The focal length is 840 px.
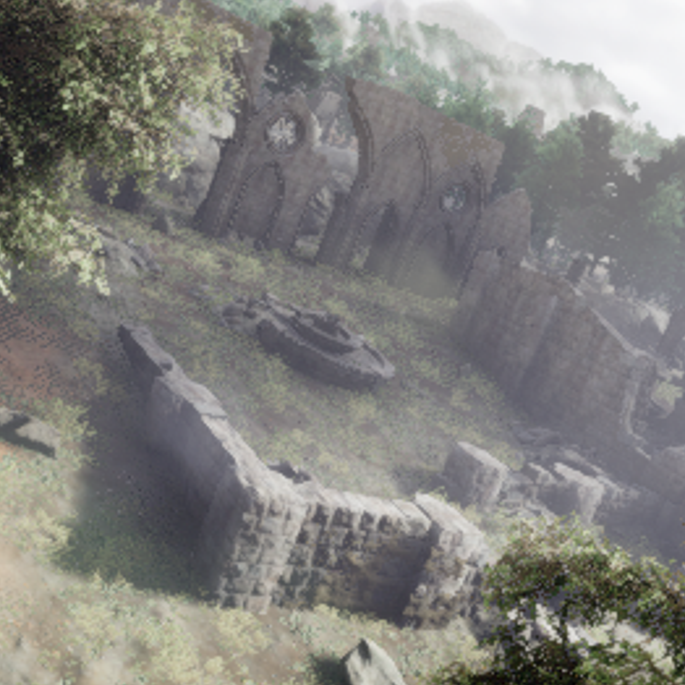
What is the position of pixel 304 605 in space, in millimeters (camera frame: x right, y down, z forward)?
(-804, 5429, 17256)

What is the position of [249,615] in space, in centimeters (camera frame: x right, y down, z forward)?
(-178, 517, 1579)

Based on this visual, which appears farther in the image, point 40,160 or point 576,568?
point 40,160

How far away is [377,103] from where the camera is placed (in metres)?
43.1

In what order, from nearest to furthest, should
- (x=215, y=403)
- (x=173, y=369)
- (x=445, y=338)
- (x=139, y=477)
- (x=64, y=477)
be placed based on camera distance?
1. (x=64, y=477)
2. (x=139, y=477)
3. (x=215, y=403)
4. (x=173, y=369)
5. (x=445, y=338)

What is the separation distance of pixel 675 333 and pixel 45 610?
50.9 m

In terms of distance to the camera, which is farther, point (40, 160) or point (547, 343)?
point (547, 343)

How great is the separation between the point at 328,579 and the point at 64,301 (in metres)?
12.2

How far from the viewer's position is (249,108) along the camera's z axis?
3898cm

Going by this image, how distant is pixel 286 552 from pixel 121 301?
43.4 ft

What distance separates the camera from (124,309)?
2648 centimetres

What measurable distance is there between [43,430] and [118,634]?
5373 millimetres

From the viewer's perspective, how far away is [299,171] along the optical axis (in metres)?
41.9

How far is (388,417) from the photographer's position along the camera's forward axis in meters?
29.1

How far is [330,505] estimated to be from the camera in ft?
54.8

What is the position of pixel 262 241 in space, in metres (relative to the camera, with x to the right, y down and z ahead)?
(-4.06, -5.10, 42.17)

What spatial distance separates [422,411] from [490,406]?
17.5ft

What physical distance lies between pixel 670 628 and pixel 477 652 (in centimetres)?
1040

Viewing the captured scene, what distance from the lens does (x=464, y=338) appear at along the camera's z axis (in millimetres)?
42186

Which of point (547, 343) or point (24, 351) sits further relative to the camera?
point (547, 343)

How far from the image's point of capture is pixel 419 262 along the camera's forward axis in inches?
1897

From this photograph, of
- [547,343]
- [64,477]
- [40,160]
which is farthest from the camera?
[547,343]

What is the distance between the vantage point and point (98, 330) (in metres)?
23.5
